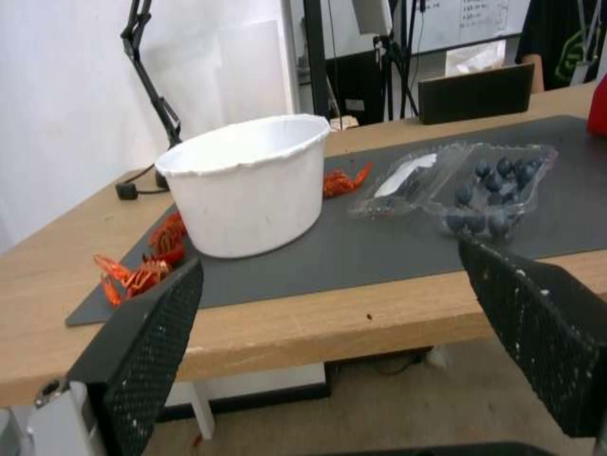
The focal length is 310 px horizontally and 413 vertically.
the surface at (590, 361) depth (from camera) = 0.066 meters
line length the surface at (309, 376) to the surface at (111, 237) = 0.863 meters
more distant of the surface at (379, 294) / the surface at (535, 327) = the surface at (379, 294)
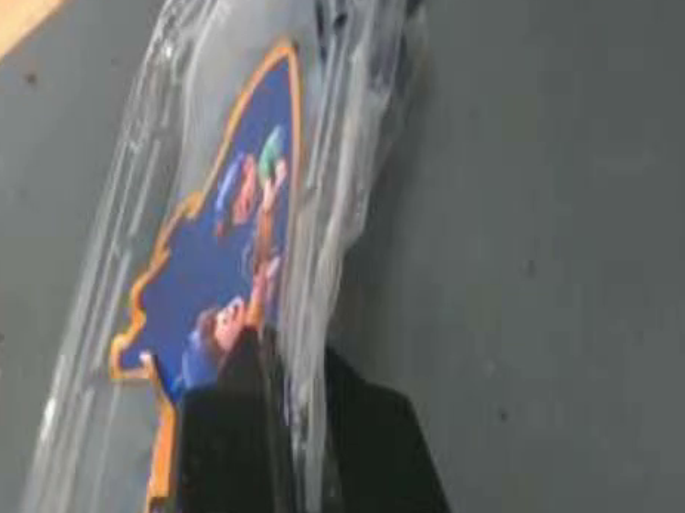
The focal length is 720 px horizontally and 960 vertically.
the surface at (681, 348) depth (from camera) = 0.138 meters
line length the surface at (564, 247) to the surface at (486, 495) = 0.045 meters
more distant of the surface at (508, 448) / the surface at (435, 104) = the surface at (435, 104)
